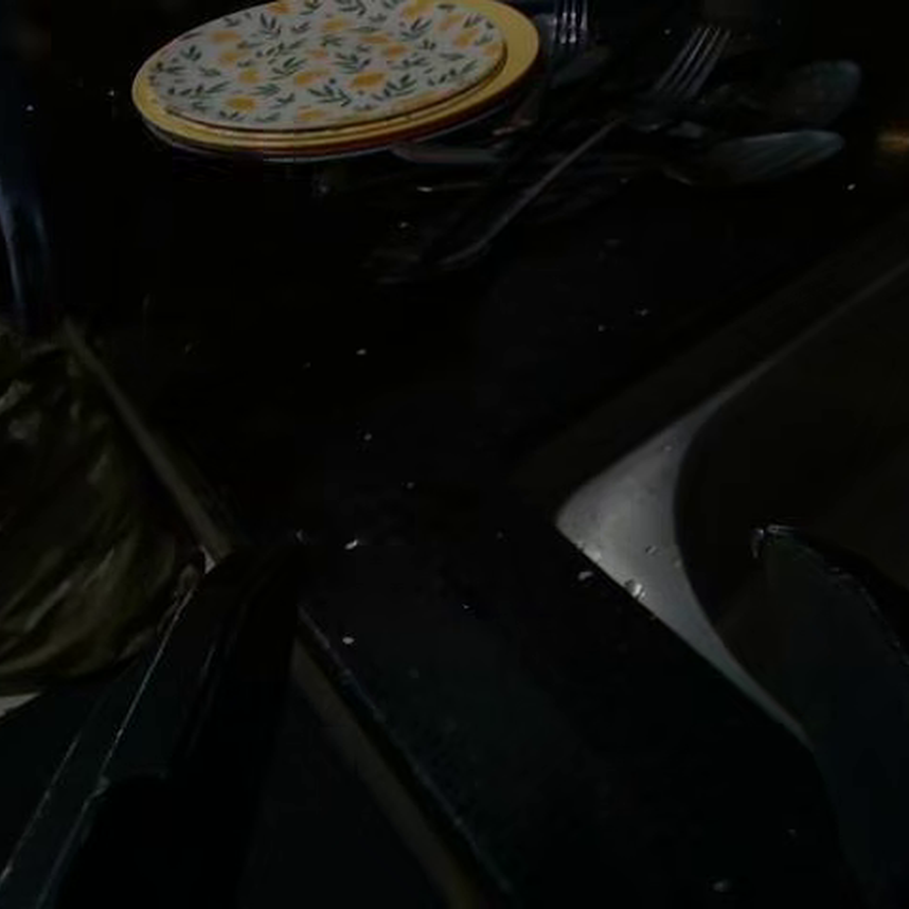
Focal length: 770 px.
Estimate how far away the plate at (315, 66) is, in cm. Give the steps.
Actual size ~ 17.9 cm
Edges: (150, 66), (499, 66)
Size in the image = 499 - 150 = 349 px
Depth = focal length * actual size / size in the image = 770 * 17.9 / 349 = 39.5 cm
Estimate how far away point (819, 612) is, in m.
0.093
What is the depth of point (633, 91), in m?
0.390
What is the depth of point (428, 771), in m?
0.162
